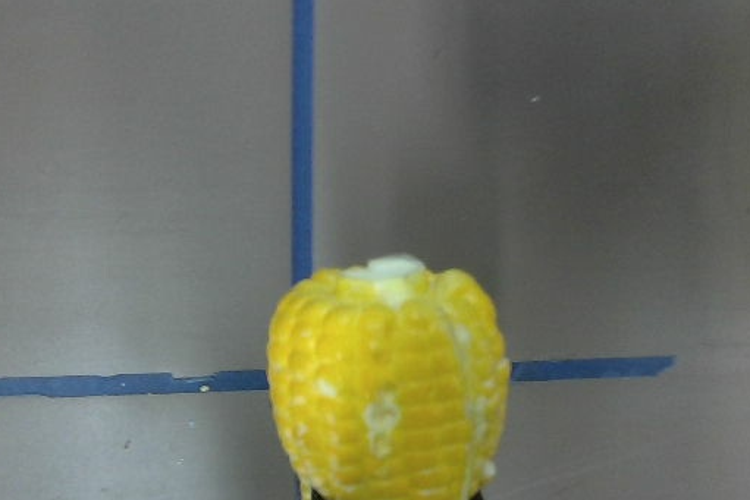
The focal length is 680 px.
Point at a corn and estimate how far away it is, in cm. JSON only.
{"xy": [389, 365], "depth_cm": 14.1}
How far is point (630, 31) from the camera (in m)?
0.326
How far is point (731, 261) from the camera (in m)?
0.343
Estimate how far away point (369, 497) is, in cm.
14.4
